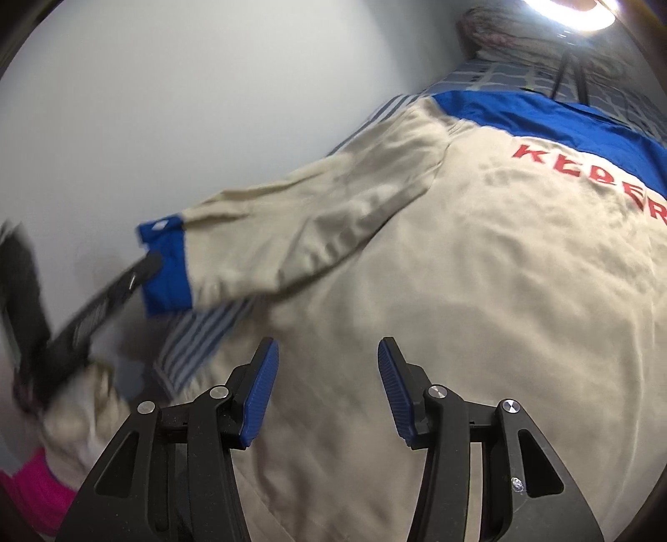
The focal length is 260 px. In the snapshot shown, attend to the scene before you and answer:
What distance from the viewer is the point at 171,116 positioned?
0.276 m

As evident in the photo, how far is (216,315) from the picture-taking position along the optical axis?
0.293 m

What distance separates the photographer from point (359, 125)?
488 millimetres

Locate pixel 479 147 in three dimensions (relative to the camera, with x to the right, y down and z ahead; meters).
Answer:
(0.191, -0.156, 0.250)

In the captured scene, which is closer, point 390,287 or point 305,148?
point 390,287

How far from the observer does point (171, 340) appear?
11.97 inches

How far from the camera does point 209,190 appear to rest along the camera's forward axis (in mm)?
352

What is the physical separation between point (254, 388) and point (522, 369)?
0.152 metres

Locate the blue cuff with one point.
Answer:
[166,267]

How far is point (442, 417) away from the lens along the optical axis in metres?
0.061

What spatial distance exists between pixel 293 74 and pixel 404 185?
328 millimetres

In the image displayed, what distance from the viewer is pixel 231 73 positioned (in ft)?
0.991

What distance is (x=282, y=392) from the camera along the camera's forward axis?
0.630 ft

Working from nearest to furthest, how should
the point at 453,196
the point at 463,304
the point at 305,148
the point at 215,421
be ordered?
the point at 215,421
the point at 463,304
the point at 453,196
the point at 305,148

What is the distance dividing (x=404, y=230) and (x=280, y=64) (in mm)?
389

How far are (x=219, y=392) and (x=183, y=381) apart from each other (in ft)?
0.786

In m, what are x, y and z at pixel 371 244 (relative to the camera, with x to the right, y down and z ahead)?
(0.041, -0.025, 0.232)

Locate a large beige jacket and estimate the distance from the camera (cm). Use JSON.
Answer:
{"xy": [479, 271], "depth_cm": 17.0}

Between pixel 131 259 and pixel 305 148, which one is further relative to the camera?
pixel 305 148
